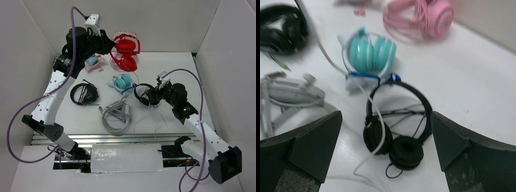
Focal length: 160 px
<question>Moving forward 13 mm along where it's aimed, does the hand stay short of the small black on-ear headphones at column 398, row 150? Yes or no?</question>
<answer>yes</answer>
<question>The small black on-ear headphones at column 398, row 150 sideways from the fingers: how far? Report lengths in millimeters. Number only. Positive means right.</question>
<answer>18</answer>
